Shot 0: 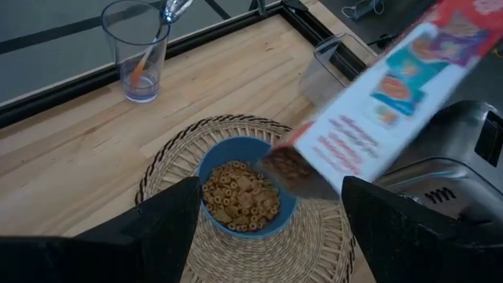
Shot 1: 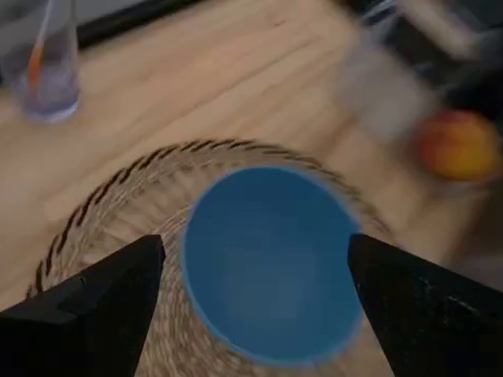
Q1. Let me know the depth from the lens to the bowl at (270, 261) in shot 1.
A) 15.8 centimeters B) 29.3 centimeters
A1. B

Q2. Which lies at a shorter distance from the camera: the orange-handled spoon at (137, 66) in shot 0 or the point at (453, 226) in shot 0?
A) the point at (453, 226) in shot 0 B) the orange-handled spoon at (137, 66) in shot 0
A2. A

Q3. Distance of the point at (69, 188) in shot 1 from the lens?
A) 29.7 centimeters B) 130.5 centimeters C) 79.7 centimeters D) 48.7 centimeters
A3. A

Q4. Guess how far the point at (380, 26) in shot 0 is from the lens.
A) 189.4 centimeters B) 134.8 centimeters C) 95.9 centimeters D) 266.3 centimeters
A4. D

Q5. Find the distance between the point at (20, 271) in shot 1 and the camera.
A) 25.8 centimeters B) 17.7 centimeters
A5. A

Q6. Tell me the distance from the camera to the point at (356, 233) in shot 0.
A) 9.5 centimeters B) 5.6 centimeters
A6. A

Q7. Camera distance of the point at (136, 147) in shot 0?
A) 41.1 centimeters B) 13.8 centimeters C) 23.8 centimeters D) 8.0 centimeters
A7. A

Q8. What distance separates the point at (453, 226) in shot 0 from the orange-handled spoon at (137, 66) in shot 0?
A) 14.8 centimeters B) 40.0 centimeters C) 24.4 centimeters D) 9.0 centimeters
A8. B

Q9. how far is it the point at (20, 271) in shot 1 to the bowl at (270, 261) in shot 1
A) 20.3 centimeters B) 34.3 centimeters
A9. A

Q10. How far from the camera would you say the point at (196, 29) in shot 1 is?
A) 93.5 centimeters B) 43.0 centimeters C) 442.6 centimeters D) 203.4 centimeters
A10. B

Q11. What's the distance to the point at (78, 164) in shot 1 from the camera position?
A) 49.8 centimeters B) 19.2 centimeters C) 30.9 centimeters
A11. C

